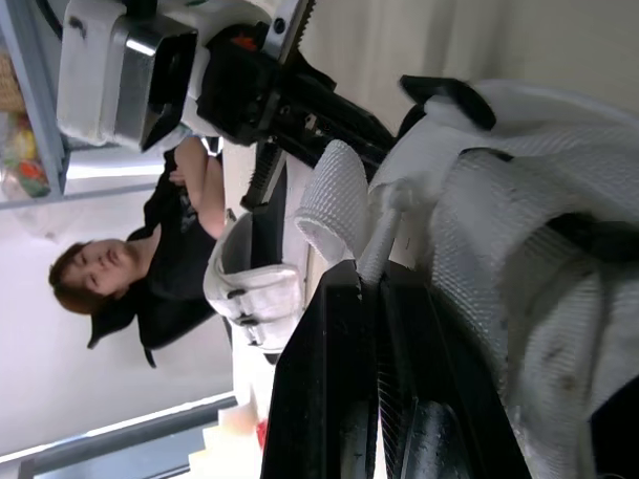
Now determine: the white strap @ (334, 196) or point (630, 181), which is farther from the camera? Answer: white strap @ (334, 196)
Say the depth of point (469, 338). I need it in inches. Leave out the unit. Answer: 2.7
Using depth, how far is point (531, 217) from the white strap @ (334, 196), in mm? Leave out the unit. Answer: 43
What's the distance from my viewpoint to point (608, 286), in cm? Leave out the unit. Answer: 6.5
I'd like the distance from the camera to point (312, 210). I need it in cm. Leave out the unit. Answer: 9.6
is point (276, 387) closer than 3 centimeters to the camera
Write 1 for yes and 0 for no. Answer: 0
